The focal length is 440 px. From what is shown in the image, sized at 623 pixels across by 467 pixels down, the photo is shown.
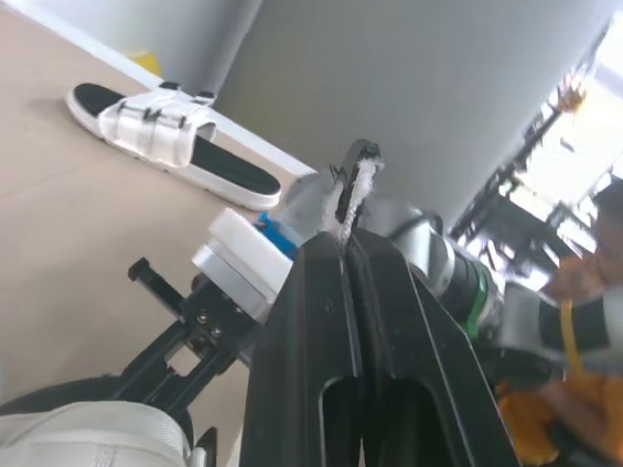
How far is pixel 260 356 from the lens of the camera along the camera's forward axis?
0.209ft

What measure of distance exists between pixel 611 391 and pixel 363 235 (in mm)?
1120

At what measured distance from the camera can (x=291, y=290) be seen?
7.0cm

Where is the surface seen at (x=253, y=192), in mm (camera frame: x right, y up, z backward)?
(-68, 49, -501)

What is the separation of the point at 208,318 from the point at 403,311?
0.15 metres

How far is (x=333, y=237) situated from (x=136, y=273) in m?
0.17

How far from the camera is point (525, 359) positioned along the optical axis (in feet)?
1.09

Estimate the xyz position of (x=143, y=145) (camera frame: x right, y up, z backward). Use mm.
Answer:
(-181, 95, -460)

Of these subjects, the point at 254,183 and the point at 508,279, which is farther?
the point at 254,183

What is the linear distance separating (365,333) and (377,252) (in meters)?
0.02

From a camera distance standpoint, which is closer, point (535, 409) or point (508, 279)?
point (508, 279)

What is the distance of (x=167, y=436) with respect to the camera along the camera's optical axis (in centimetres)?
15.3

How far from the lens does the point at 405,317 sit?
64 mm

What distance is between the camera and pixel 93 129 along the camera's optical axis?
0.48 meters

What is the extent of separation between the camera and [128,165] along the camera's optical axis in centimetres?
49.0

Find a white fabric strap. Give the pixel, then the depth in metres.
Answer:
[354,185], 0.088 metres

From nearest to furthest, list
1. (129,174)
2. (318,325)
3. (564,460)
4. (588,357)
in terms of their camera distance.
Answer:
(318,325) < (588,357) < (129,174) < (564,460)

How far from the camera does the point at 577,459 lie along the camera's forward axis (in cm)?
93.4
